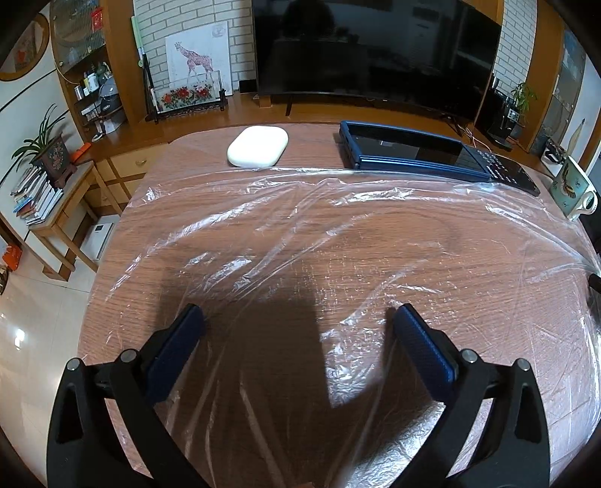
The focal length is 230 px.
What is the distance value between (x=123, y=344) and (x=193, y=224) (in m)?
0.093

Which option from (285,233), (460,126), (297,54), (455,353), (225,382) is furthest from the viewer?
(460,126)

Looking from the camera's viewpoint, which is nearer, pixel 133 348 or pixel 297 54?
pixel 133 348

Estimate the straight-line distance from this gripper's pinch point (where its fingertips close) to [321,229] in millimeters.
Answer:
50

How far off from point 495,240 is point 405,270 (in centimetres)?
10.4

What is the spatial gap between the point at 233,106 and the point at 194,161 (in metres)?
1.069

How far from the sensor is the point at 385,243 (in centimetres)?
13.9

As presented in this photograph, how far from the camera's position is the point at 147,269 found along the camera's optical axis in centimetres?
12.6

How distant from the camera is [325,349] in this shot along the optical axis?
103mm

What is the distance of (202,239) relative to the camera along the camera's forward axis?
14.0cm

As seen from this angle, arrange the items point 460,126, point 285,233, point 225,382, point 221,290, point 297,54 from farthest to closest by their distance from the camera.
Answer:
point 460,126
point 297,54
point 285,233
point 221,290
point 225,382

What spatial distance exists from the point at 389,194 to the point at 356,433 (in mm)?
158

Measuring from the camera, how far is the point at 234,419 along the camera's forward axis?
0.082 meters

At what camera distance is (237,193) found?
16.3 centimetres

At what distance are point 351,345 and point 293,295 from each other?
0.040m

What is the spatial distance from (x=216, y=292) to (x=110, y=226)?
64.03 inches

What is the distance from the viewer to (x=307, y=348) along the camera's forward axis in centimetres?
10.3

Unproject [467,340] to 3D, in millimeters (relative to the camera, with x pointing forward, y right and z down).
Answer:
(100, 100, 56)

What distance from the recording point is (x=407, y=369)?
9.5 cm

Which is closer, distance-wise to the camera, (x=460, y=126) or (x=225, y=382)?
(x=225, y=382)

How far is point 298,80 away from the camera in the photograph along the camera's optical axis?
0.861 metres

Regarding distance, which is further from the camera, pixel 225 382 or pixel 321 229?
pixel 321 229

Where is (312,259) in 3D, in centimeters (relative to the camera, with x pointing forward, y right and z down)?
(13.2, 0.8, 0.8)

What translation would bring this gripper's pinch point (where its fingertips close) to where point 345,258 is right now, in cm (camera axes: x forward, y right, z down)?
(0.3, 2.8, -2.7)

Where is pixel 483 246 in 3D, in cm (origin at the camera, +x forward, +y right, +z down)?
(13.8, 14.6, 0.0)

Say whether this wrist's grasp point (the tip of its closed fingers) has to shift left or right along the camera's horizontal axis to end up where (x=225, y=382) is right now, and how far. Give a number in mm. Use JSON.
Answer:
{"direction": "left", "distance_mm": 35}

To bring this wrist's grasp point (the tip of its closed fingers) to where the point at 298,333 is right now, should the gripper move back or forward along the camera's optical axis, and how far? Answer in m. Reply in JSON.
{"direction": "back", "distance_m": 0.023}
